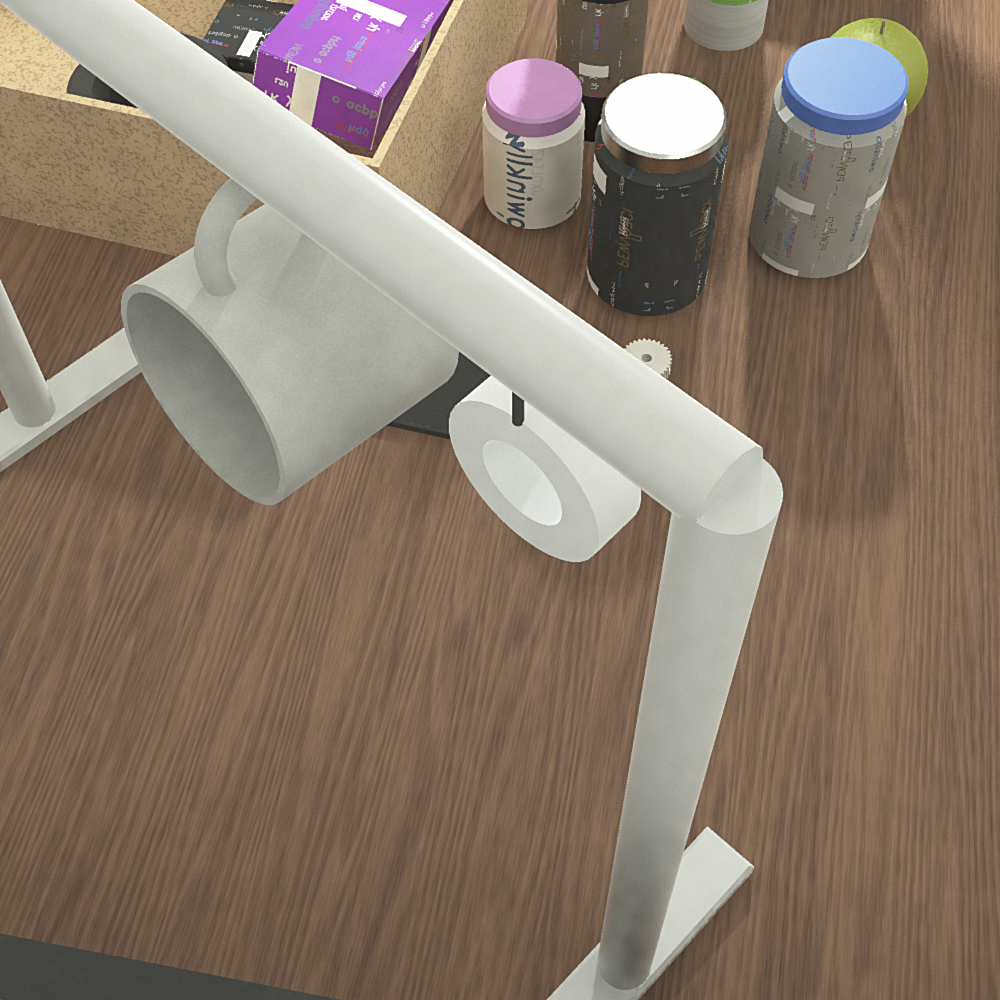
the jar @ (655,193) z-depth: 81.5 centimeters
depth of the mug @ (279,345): 44.1 centimeters
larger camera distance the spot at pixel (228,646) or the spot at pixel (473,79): The spot at pixel (473,79)
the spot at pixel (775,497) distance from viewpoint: 33.9 centimeters
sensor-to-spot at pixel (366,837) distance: 72.1 centimeters
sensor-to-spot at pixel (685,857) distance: 70.1 centimeters
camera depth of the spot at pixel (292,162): 38.8 centimeters
